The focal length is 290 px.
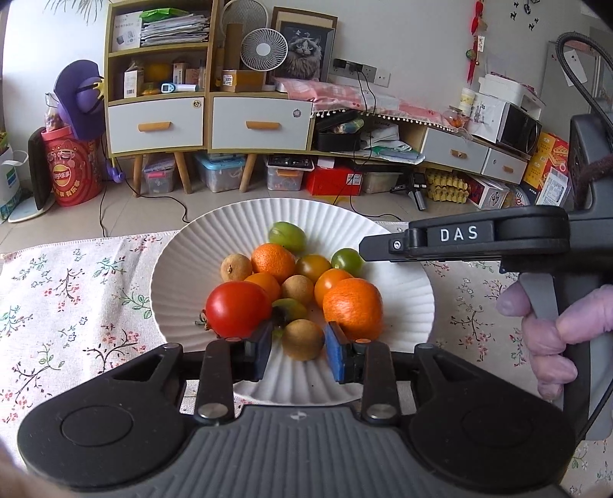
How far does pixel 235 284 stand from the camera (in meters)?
0.166

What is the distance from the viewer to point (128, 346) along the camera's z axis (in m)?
0.177

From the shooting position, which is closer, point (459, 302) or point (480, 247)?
point (480, 247)

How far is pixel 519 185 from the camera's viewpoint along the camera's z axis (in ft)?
4.839

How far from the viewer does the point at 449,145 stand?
3.766 ft

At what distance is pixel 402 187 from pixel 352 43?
0.741 meters

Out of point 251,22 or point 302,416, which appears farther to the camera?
point 251,22

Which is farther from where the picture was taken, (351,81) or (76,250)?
(351,81)

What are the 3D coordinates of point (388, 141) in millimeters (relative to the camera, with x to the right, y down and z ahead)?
(392, -525, 1120)

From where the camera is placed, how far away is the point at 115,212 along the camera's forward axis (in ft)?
2.950

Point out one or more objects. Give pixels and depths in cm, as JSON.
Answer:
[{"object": "wooden cabinet", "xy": [207, 95], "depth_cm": 81.8}, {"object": "red tomato", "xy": [238, 308], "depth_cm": 15.9}, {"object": "white ribbed plate", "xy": [398, 276], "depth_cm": 22.4}]

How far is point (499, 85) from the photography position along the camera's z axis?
1.046 metres

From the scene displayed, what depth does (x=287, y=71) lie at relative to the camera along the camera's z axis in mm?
1030

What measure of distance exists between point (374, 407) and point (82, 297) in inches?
10.06

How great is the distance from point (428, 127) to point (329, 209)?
1.100 metres

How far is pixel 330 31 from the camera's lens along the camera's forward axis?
94.1cm

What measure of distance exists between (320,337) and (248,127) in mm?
950

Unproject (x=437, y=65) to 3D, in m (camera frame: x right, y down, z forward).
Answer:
(0.748, -1.051, 1.123)
